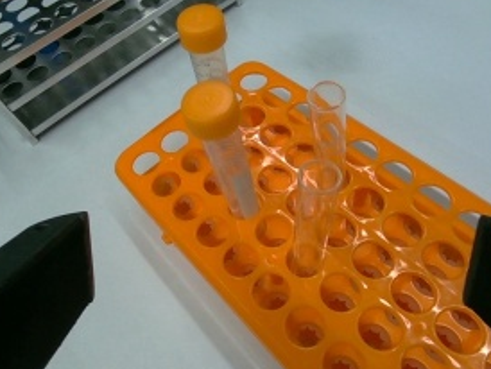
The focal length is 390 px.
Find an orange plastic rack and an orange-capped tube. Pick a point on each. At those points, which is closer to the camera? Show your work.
Orange plastic rack: pixel (368, 328), depth ~ 17.3 cm
Orange-capped tube: pixel (210, 111), depth ~ 13.6 cm
Depths: 13.6 < 17.3
Closer to the camera: orange-capped tube
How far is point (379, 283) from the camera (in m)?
0.177
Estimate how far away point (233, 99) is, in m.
0.138
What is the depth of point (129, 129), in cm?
32.5
